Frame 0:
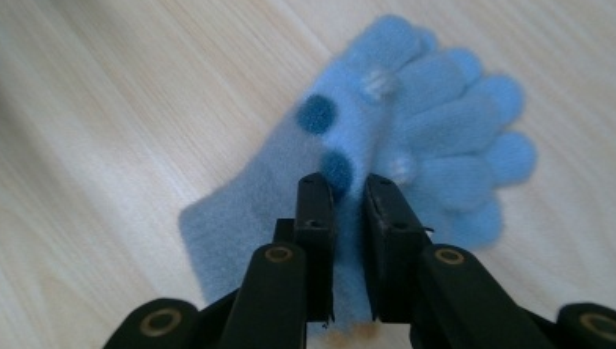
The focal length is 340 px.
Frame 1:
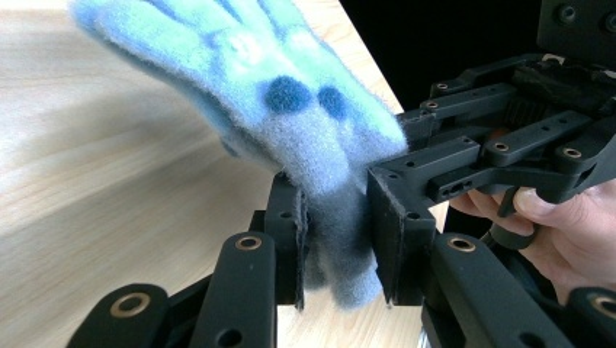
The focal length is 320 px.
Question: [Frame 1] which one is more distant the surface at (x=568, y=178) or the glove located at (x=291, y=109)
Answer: The surface at (x=568, y=178)

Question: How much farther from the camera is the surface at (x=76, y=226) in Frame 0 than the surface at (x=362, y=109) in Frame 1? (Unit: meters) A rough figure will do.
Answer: 0.05 metres

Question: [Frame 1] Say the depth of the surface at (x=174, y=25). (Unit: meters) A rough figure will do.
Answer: 0.08 metres

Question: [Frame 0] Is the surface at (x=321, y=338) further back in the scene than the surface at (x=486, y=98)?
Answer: Yes

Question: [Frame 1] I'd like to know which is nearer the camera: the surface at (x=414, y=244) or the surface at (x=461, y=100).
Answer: The surface at (x=414, y=244)

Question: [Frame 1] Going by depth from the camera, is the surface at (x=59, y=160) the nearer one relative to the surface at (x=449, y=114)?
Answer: Yes

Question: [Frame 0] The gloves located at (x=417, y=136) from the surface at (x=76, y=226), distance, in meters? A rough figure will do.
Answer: 0.15 metres

